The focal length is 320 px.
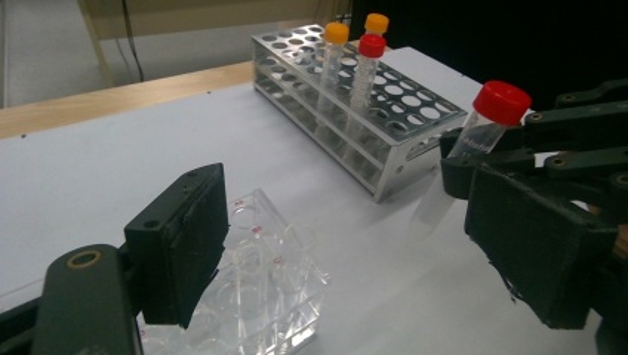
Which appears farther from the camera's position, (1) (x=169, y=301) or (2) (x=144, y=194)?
(2) (x=144, y=194)

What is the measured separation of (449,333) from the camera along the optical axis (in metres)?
0.224

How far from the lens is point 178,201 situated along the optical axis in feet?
0.246

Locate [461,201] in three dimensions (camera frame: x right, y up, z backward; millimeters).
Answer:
(150, -25, -322)

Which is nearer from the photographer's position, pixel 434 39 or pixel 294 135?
pixel 294 135

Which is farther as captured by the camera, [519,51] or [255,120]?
[519,51]

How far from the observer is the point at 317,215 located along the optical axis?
290 mm

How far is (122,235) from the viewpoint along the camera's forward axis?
25.4cm

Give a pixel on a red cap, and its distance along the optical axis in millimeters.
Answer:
[492, 111], 137 millimeters

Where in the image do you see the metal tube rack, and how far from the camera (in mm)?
(385, 117), 289 mm

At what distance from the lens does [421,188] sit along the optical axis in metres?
0.329

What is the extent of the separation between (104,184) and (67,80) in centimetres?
187.2

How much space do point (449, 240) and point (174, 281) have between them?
26.6 cm

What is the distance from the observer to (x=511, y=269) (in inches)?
3.13

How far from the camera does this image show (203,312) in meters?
0.152

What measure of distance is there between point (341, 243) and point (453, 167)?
13.9 cm

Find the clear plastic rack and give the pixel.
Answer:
(267, 289)

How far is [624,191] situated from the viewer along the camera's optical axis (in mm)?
119

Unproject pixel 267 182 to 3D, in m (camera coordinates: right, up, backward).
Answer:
(-0.044, -0.006, -0.313)

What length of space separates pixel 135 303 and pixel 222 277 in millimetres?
103
